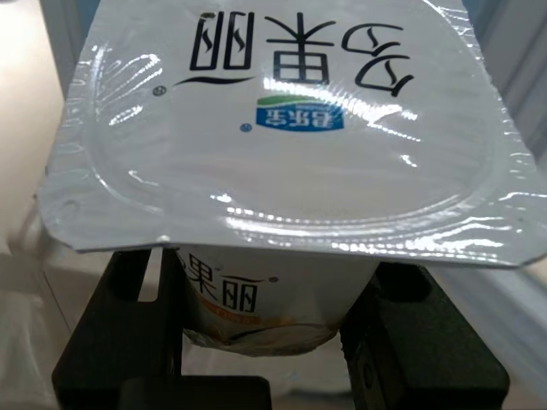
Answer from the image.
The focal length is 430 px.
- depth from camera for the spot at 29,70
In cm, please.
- Roughly 62.8 centimeters.
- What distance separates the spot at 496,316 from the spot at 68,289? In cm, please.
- I get 39.8 centimeters.
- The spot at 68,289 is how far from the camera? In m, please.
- 0.435 meters or so.
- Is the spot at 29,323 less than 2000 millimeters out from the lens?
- yes
